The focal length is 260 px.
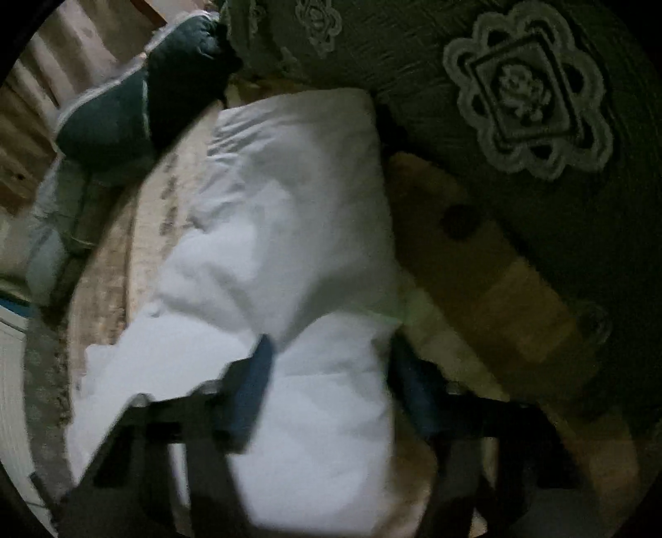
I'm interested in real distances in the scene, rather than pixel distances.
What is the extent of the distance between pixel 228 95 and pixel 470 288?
0.564m

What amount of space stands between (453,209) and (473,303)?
5.1cm

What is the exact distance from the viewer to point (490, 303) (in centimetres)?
10.2

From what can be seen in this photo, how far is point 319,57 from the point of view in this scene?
169 millimetres

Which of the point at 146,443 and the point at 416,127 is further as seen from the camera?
the point at 416,127

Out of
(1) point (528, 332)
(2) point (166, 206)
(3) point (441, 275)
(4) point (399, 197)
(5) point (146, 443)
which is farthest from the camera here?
(2) point (166, 206)

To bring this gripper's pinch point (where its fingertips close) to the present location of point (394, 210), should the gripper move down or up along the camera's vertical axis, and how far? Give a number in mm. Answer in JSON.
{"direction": "up", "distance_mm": 71}

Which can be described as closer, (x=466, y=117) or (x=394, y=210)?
(x=466, y=117)

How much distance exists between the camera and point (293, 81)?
0.809ft

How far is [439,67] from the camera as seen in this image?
0.280 ft

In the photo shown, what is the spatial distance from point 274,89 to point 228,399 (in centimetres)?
35.9

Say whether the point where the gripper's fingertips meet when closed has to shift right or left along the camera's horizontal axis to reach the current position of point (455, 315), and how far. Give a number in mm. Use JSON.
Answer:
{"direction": "right", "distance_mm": 60}

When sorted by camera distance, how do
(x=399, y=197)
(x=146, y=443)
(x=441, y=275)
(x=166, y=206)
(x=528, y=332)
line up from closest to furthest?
(x=146, y=443) → (x=528, y=332) → (x=441, y=275) → (x=399, y=197) → (x=166, y=206)

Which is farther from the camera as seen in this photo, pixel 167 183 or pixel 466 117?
pixel 167 183

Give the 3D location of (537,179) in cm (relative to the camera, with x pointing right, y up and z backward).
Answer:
(8.8, 3.8, -7.5)

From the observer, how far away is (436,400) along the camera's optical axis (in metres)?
0.067

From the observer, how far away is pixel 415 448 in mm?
100

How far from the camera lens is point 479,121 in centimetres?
8.7

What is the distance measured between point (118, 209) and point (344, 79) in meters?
0.725

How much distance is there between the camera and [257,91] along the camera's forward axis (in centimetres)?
31.4

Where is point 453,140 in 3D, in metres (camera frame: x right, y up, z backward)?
(0.067, 0.069, -0.111)

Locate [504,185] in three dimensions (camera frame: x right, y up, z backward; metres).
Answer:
(0.084, 0.040, -0.095)

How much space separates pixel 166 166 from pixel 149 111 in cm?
17.6

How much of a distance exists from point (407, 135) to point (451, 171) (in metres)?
0.040

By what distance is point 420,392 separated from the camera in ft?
0.239

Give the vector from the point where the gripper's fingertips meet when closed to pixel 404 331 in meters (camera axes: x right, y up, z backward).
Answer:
(0.038, 0.005, 0.006)

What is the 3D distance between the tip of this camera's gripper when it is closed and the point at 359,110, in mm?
143
